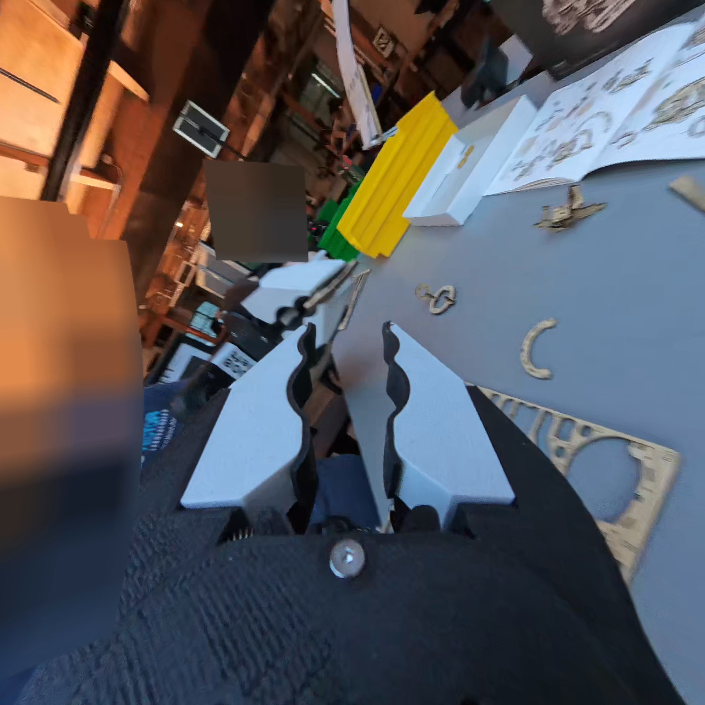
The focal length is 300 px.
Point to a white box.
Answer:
(465, 167)

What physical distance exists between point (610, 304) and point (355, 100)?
133.1 centimetres

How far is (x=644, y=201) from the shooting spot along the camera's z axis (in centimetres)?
22.0

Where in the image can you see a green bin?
[335, 235]

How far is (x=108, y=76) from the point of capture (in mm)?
3469

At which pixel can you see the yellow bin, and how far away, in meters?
[397,179], 0.575 meters

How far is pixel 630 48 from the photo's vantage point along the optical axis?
289mm

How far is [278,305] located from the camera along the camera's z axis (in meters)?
0.203

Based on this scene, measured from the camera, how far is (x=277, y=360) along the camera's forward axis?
10.6 cm

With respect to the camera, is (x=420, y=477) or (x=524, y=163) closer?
(x=420, y=477)

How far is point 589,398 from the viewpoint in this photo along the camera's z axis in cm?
19.2

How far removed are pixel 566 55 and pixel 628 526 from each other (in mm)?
501

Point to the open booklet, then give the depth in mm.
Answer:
(610,114), 275 mm

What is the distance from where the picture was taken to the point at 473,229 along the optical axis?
402 mm

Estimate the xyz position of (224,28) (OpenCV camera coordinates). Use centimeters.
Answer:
(-167.4, -425.1, 388.1)

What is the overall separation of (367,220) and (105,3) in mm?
4042

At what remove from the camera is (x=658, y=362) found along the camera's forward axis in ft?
0.556

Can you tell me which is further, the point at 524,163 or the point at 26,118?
the point at 26,118

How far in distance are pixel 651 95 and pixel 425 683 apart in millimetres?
397

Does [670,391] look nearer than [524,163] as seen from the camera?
Yes

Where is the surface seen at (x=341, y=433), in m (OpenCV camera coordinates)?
(-0.024, 0.183, 0.667)
